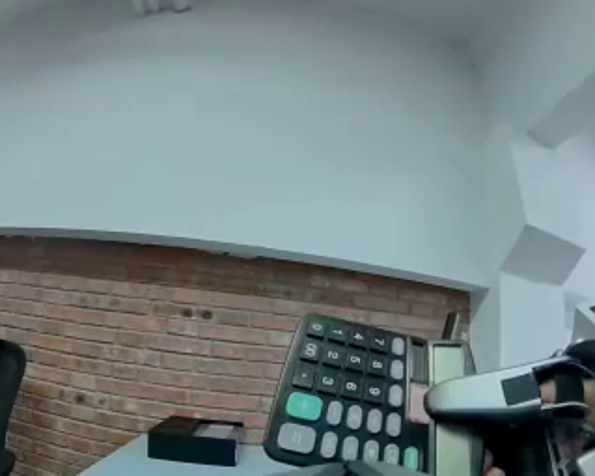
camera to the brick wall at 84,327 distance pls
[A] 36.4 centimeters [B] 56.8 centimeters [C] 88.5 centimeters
C
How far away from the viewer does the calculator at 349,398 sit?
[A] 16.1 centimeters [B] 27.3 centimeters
A
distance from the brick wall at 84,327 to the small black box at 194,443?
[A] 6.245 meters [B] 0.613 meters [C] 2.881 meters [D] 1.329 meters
B
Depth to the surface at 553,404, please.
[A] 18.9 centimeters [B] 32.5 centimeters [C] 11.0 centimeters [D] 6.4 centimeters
C
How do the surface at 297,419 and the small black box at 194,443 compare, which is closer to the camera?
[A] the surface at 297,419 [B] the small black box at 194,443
A
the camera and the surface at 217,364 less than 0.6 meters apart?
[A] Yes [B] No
B
